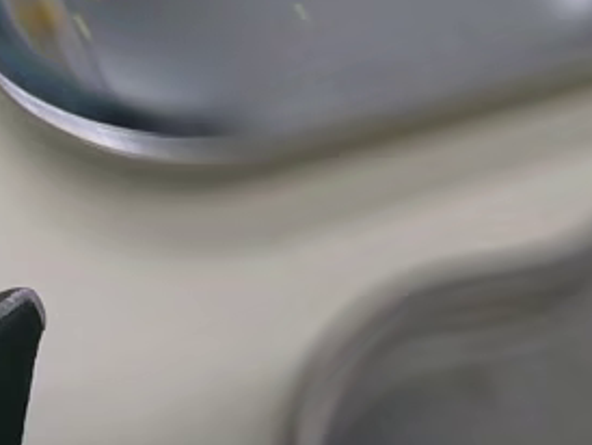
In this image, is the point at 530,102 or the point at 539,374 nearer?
the point at 539,374

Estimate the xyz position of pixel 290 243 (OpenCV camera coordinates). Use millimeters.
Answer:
(-1, 4, 173)

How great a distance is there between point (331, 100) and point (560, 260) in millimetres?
59

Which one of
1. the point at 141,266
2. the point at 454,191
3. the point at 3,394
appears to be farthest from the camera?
the point at 454,191

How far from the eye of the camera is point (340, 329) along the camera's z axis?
163mm

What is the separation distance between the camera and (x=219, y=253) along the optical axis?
168mm

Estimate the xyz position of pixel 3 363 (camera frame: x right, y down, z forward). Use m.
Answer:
(-0.030, 0.015, 0.085)

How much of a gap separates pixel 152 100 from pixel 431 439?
96 millimetres

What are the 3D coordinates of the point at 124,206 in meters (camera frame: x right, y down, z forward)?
(-0.035, -0.003, 0.171)

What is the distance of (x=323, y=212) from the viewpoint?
0.179 meters

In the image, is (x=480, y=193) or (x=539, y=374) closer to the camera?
(x=539, y=374)

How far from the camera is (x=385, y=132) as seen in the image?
0.190m

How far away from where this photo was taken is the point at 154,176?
0.176m

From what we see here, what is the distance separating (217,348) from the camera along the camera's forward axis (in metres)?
0.156

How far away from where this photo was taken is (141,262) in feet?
0.539

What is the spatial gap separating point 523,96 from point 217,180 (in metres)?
0.080

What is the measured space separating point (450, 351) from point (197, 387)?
0.049 m

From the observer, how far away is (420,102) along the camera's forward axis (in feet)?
0.617

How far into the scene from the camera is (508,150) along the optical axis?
0.655 feet

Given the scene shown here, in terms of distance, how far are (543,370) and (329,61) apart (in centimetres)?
9.2

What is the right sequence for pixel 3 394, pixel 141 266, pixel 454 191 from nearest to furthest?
pixel 3 394
pixel 141 266
pixel 454 191

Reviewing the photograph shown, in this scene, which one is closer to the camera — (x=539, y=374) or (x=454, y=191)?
(x=539, y=374)

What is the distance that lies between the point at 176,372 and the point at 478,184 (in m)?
0.083
